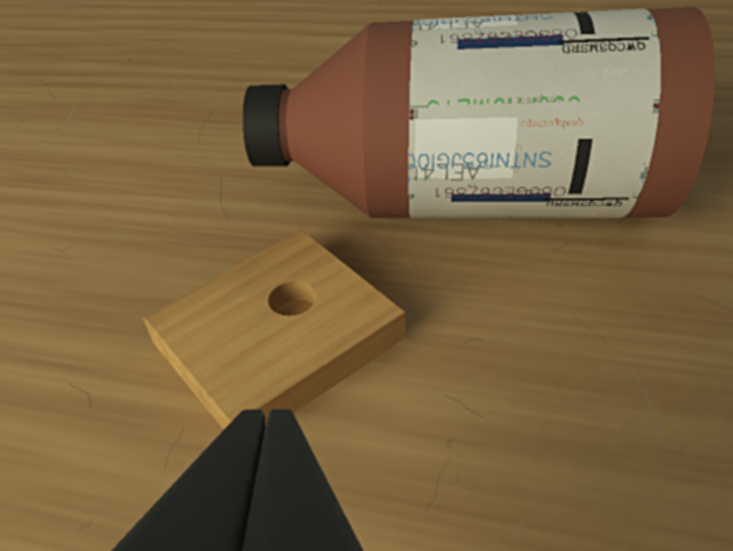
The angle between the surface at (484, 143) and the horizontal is 69 deg.
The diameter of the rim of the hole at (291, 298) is 1.6 centimeters.
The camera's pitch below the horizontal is 43 deg.
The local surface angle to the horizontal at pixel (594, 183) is 85 deg.
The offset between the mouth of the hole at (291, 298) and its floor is 0.9 centimeters.
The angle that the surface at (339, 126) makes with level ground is 66 deg.
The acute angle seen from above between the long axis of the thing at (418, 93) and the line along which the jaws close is 8 deg.
